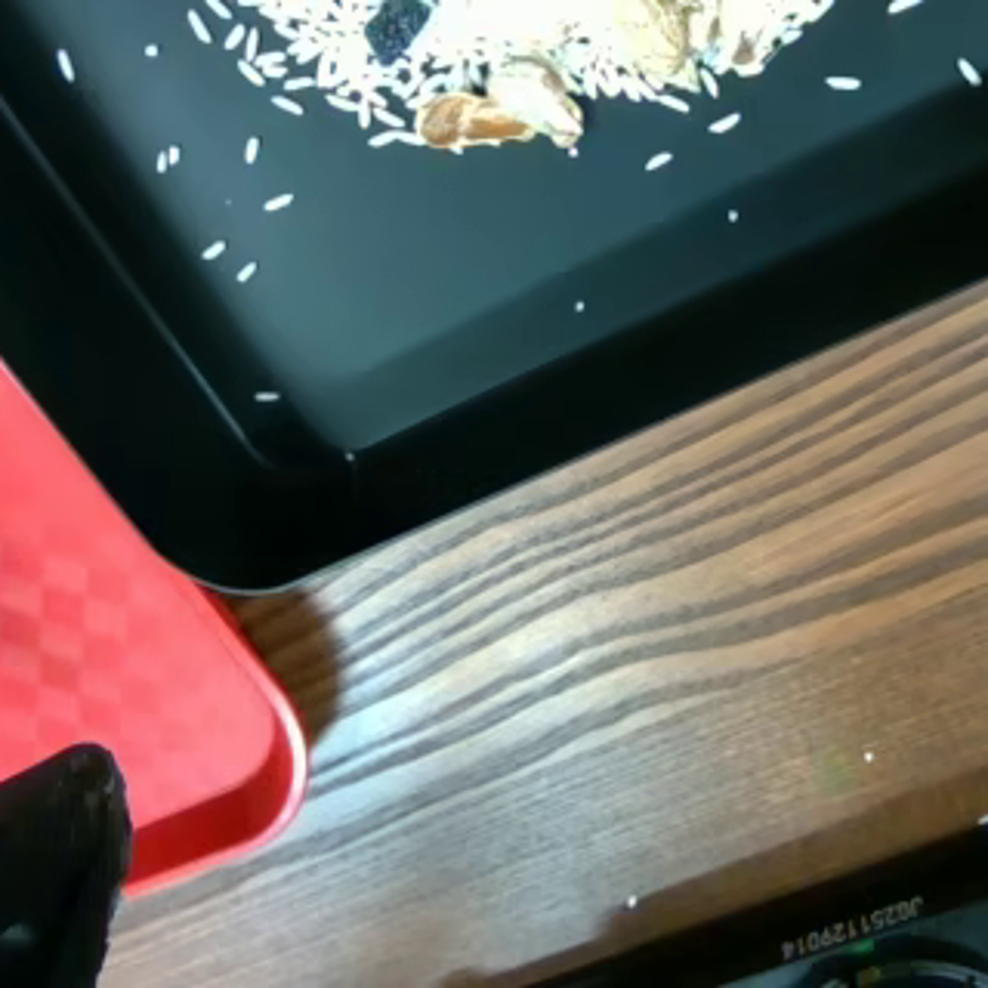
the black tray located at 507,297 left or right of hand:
left
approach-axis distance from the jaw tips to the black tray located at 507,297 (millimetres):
154
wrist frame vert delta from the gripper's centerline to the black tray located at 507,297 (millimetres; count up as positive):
2
